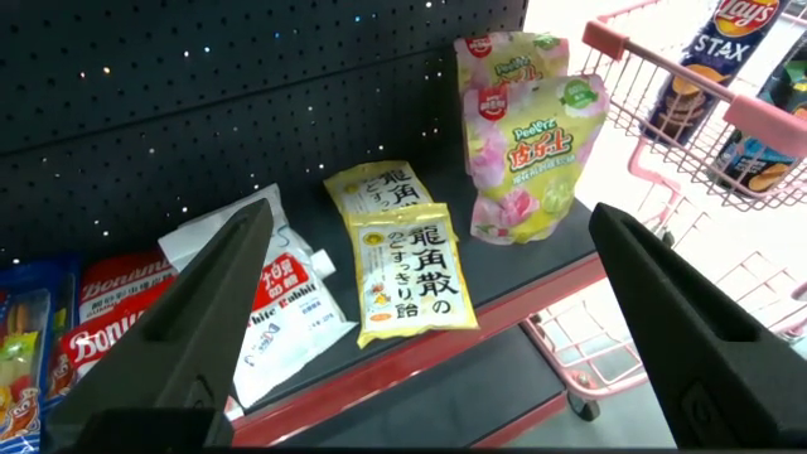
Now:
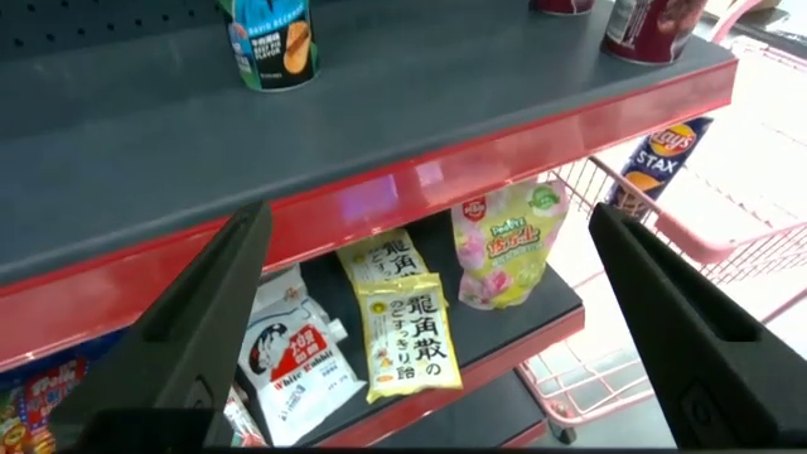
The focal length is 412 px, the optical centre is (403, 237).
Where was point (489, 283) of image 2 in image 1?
[510, 205]
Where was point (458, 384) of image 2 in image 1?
[473, 324]
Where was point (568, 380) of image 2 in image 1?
[590, 348]
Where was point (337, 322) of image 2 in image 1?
[322, 253]
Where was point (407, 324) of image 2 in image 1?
[409, 257]
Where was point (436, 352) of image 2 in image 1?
[445, 287]
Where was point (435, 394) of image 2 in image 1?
[444, 338]
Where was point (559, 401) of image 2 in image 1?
[580, 371]
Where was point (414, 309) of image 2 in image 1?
[417, 240]
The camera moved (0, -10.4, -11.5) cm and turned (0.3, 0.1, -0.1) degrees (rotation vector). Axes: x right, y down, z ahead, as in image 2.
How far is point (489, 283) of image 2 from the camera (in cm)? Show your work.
Match in image 1: (510, 205)
Lens distortion: small
With the camera's turn undone = (510, 205) rotated by (-0.3, -0.1, 0.1) degrees = (509, 207)
Disparity in y = 207 - 283 = -76 px
Pixels from centre = 207 - 237 = -30 px
Depth = (focal length * move down - pixels from centre * move ahead) / disparity = (412 * (-10.4) - (-30) * (-11.5)) / (-76) = (-4284.8 - 345) / (-76) = -4629.8 / (-76) = 60.9 cm
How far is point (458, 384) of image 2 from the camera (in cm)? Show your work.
Match in image 1: (473, 324)
Lens distortion: small
With the camera's turn undone = (473, 324) rotated by (-0.3, -0.1, 0.1) degrees = (472, 326)
Disparity in y = 326 - 384 = -58 px
Pixels from centre = 326 - 237 = 89 px
Depth = (focal length * move down - pixels from centre * move ahead) / disparity = (412 * (-10.4) - 89 * (-11.5)) / (-58) = (-4284.8 - (-1023.5)) / (-58) = -3261.3 / (-58) = 56.2 cm
